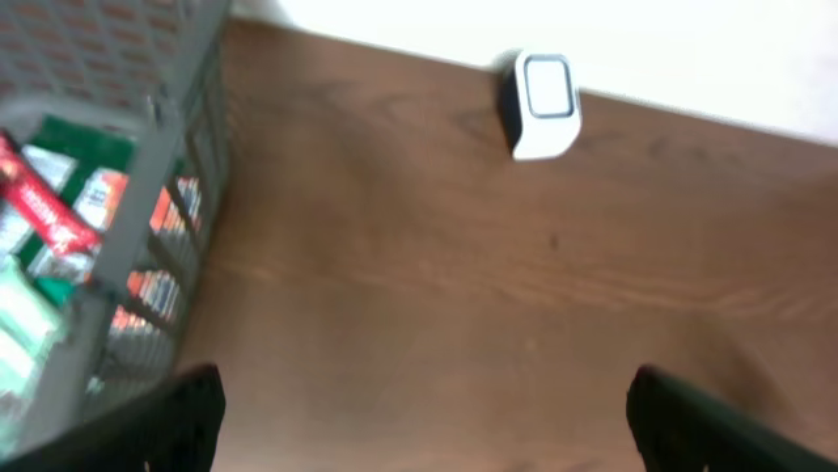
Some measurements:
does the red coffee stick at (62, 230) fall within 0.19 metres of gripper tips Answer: no
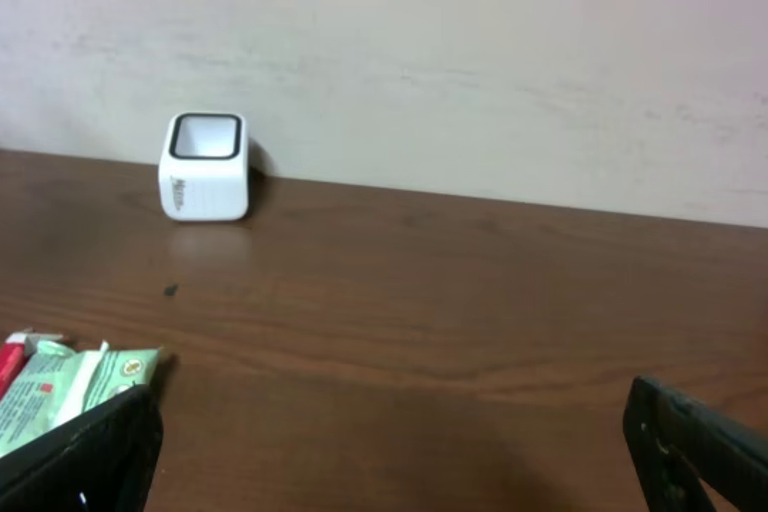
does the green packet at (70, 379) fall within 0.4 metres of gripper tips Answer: yes
